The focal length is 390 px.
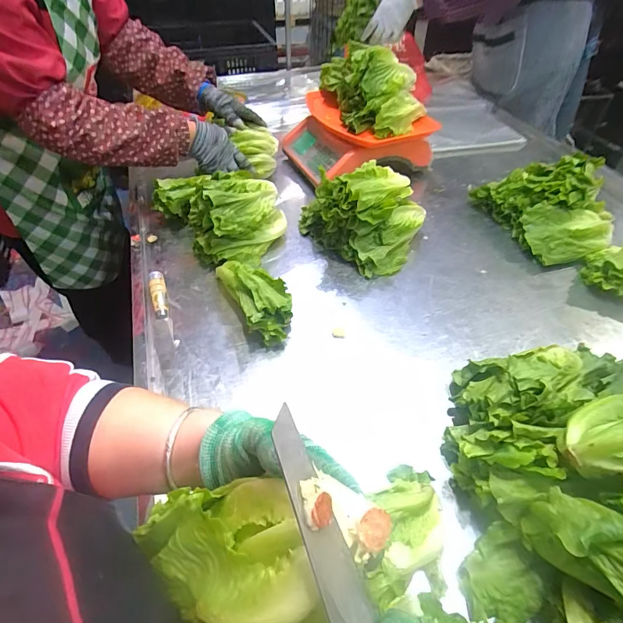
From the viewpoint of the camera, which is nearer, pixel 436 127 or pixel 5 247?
pixel 436 127

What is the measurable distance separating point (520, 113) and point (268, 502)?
54.93 inches

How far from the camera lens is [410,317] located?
2.087ft

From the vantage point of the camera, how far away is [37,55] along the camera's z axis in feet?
2.03

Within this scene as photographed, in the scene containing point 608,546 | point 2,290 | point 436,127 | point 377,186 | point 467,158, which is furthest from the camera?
point 2,290

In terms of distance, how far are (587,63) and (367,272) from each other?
1038 millimetres

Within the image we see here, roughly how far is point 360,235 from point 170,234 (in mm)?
394

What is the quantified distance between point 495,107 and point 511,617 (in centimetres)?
131.1

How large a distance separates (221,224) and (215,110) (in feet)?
1.29

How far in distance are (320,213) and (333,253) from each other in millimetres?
80

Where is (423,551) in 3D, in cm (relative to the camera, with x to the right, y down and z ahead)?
(10.9, 23.4, 37.9)

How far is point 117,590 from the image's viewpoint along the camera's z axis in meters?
0.21

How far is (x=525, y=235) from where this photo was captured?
74.3 centimetres

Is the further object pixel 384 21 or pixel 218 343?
pixel 384 21

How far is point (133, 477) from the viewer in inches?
11.53

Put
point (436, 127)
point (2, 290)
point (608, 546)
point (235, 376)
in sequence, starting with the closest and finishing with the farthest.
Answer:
point (608, 546) < point (235, 376) < point (436, 127) < point (2, 290)

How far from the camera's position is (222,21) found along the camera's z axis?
5.720 feet

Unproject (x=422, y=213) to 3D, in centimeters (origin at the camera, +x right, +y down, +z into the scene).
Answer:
(21.3, -18.8, 74.5)

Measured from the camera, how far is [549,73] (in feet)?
3.58

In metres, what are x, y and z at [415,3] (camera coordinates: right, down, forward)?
(0.273, -0.808, 1.022)

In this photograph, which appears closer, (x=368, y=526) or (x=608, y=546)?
(x=368, y=526)

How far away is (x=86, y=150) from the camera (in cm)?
70.4

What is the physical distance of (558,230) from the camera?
70.8cm
